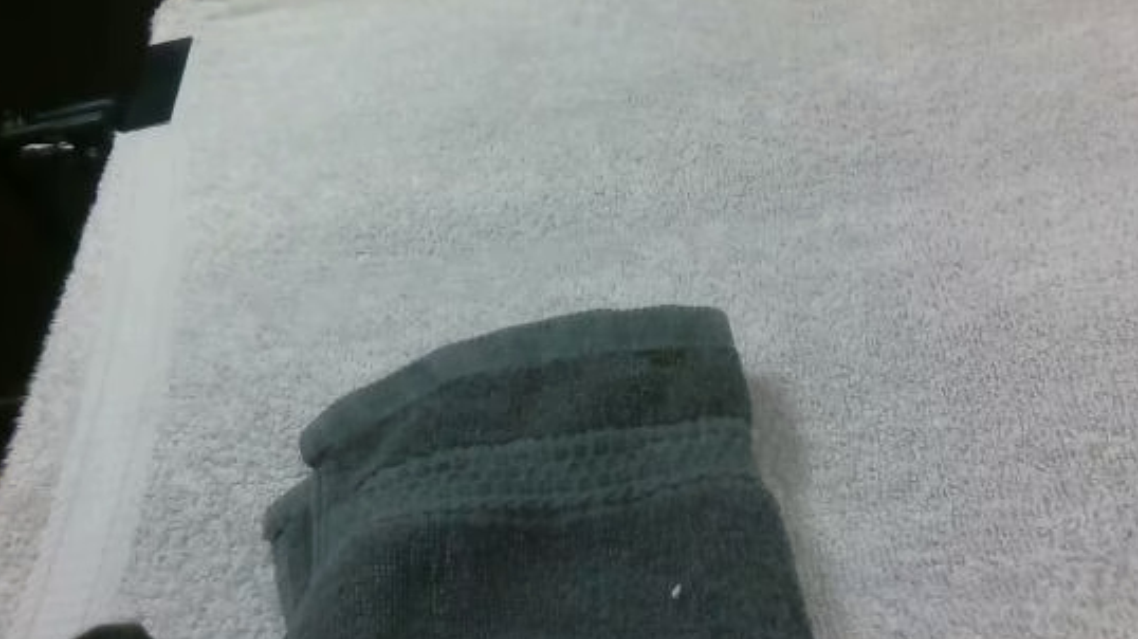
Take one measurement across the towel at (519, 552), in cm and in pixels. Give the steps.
Physical size: about 14.7 cm
Edges: (279, 597), (774, 506)
Apparent size = sqrt((774 - 279)^2 + (597 - 506)^2) = 503 px
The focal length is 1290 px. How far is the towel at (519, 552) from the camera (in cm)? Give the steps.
Depth = focal length * physical size / apparent size = 1290 * 14.7 / 503 = 37.7 cm
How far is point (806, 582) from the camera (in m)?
0.358
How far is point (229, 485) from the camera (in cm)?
42.3
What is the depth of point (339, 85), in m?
0.569
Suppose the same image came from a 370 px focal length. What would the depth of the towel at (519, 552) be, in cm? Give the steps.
Depth = focal length * physical size / apparent size = 370 * 14.7 / 503 = 10.8 cm
